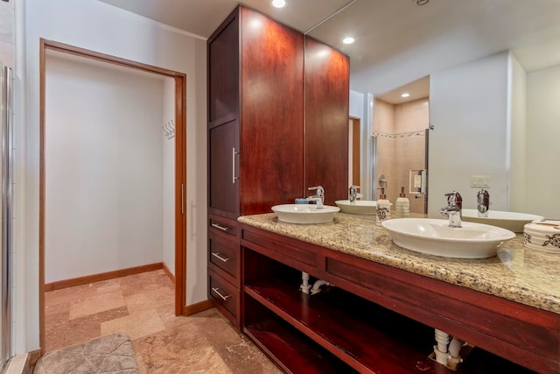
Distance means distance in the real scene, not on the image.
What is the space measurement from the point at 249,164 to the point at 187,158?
644 millimetres

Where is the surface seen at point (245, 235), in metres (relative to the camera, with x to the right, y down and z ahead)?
(-0.23, 0.31, 1.74)

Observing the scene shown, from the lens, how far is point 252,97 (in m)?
1.85

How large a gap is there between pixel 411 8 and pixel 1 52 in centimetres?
231

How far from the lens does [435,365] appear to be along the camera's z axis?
1.04 m

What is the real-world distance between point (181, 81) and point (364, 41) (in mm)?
1423

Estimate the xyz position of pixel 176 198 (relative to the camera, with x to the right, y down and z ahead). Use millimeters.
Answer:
(-845, 93, 2170)

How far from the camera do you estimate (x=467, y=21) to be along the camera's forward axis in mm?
1333

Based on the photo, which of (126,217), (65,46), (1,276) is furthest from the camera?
(126,217)

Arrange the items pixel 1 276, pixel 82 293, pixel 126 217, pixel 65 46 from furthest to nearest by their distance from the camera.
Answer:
1. pixel 126 217
2. pixel 82 293
3. pixel 65 46
4. pixel 1 276

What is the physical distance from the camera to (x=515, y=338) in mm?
647

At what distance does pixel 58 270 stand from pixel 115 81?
81.2 inches

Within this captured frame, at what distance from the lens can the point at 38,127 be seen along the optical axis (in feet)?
5.34

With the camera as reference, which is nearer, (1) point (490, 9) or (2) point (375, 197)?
(1) point (490, 9)

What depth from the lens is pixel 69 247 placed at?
8.98ft

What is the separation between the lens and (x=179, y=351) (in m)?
1.74

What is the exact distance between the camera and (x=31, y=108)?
160cm

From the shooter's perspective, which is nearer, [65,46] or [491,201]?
[491,201]

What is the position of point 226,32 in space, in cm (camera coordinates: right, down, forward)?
(-40, -113, 196)

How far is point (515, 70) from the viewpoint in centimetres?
122

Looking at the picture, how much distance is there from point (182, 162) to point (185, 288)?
40.7 inches

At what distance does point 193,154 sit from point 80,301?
1.72m

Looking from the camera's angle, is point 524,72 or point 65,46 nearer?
point 524,72
